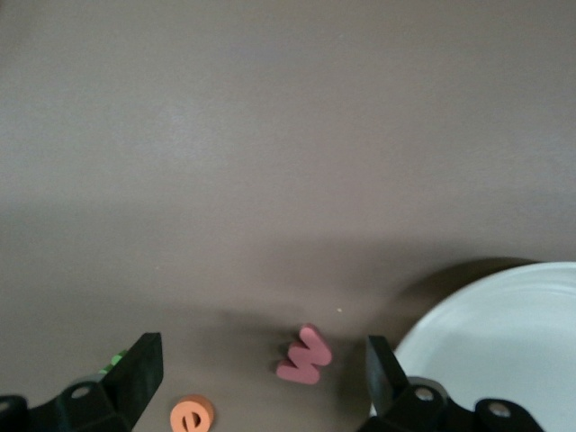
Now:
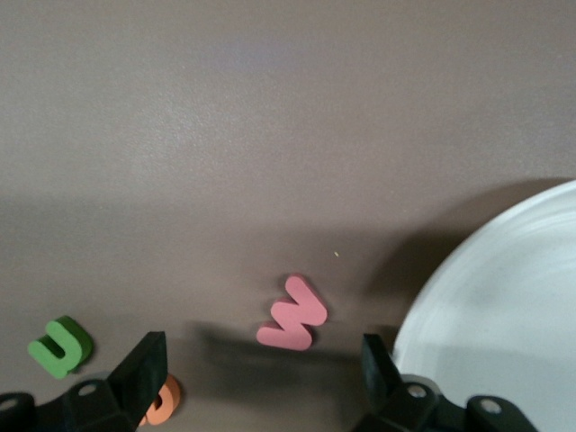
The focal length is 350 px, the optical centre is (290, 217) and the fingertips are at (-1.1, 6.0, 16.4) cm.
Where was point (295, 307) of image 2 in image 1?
[307, 351]
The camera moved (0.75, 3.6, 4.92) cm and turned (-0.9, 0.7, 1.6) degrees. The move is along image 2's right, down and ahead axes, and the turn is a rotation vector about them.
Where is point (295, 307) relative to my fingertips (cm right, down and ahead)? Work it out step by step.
Match in image 1: (307, 351)
Lens distortion: small
Corrected for the turn = (307, 351) rotated by (0.9, -0.7, -1.6) degrees = (306, 344)
Parallax in y = 344 − 307 = 37 px
Pixels from centre = 344 − 217 = 127 px
Depth = (focal length × move down − pixels from centre × move ahead) ÷ parallax = (350 × 3.6 − 127 × 4.92) ÷ 37 = (1260 − 624.84) ÷ 37 = 635.16 ÷ 37 = 17.2 cm
Right of the camera = (x − centre x) × depth ÷ focal length = (295 − 290) × 17.2 ÷ 350 = 0.2 cm
Down from the camera = (y − centre y) × depth ÷ focal length = (307 − 217) × 17.2 ÷ 350 = 4.4 cm
Offset = (right, down, depth) − fingertips = (0.2, 4.4, 17.2) − (-1.1, 6.0, 16.4) = (1.3, -1.6, 0.8) cm
If I closed now, would that point be between the fingertips? maybe
